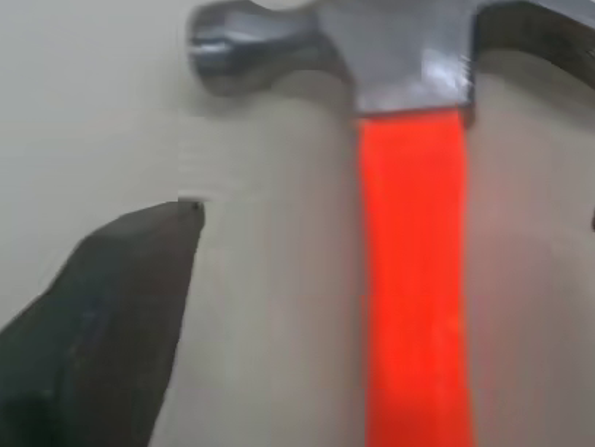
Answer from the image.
Relative to the camera, the point at (586, 98) sits at a depth of 12 centimeters.
As far as I can tell, the point at (114, 298) is 7 centimeters from the camera.
The depth of the point at (540, 107) is 12 centimeters.
In this image, the depth of the point at (372, 342) is roughly 10 centimeters.
Looking through the camera, the point at (448, 273) is about 10 centimeters away.
